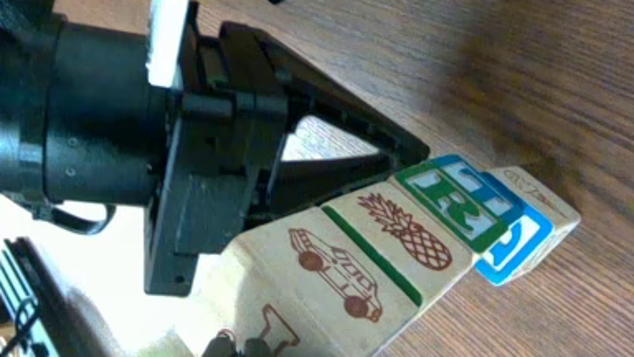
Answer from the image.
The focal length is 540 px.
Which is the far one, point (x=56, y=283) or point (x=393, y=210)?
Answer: Point (x=56, y=283)
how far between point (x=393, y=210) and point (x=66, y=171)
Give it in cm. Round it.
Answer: 9 cm
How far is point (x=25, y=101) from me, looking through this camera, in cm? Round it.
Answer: 14 cm
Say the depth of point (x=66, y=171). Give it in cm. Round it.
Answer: 15 cm
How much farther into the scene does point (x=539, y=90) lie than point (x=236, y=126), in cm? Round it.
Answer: 8 cm
